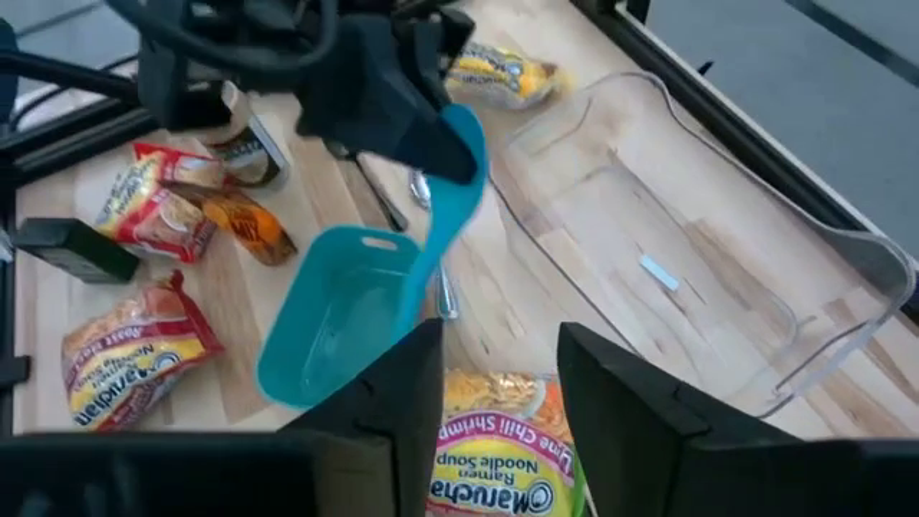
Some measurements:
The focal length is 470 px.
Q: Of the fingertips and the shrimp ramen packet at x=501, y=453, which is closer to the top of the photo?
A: the fingertips
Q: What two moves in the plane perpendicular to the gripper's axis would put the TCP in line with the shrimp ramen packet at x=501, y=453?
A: 18 millimetres right, 182 millimetres down
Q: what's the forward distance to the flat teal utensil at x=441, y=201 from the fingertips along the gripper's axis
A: 112 millimetres
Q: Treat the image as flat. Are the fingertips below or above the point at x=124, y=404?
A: above
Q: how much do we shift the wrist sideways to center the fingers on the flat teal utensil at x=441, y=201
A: 19 millimetres left
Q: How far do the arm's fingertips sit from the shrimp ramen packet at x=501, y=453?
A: 242 millimetres
